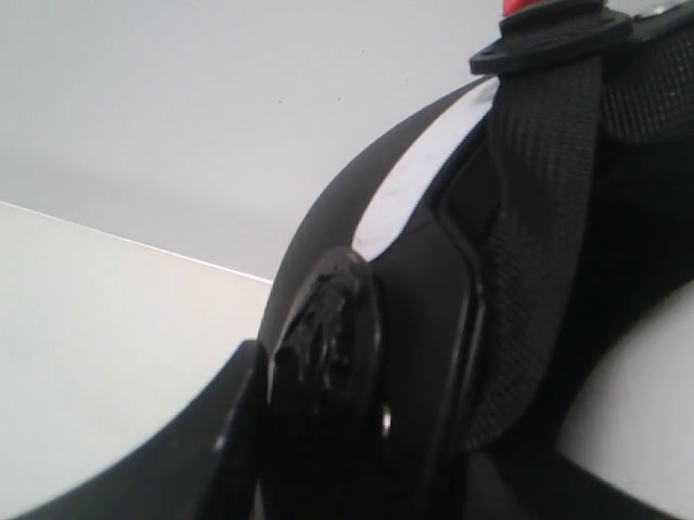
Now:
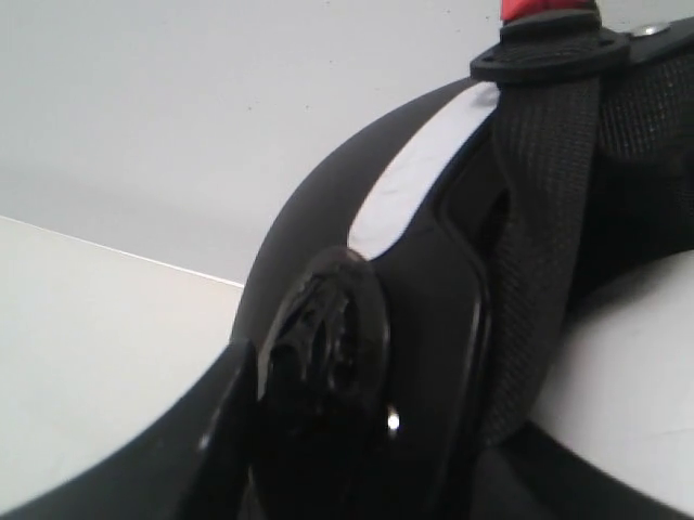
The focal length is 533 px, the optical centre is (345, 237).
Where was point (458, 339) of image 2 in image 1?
moved
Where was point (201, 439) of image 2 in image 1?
on the gripper
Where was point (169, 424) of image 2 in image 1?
on the gripper
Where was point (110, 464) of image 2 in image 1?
on the gripper
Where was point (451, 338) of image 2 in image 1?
moved
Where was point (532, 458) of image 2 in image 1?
on the gripper
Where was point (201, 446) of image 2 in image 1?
on the gripper
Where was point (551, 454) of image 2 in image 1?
on the gripper
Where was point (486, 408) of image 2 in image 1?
on the gripper
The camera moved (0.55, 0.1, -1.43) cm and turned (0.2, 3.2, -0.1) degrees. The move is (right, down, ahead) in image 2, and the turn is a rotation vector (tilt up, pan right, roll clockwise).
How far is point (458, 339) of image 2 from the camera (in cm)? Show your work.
In image 1: it moved, so can't triangulate
Depth ≈ 8.3 cm
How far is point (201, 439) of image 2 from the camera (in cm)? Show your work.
In image 1: it moves with the camera, so can't triangulate
Depth ≈ 7.8 cm
